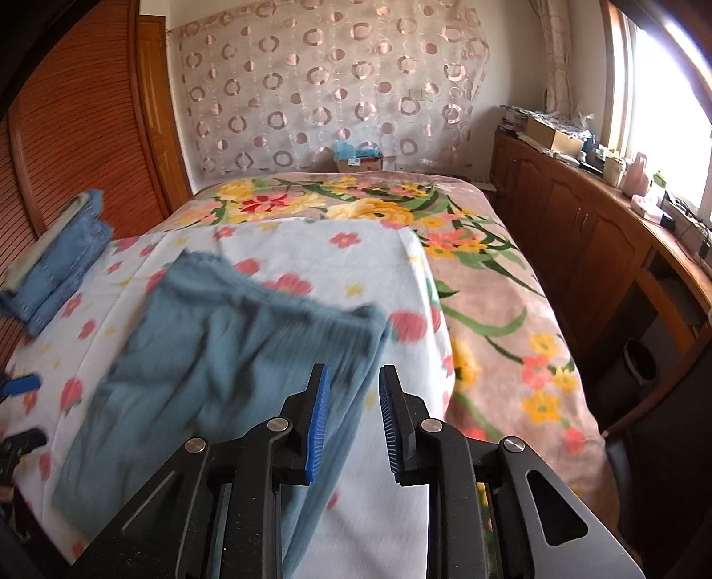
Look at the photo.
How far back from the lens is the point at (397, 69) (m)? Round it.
1.40 meters
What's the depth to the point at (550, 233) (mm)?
1226 millimeters
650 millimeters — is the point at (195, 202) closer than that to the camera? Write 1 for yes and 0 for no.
0
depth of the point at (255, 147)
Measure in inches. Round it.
71 inches
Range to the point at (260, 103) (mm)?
1561 millimeters
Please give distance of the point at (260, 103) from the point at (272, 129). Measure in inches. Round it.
9 inches
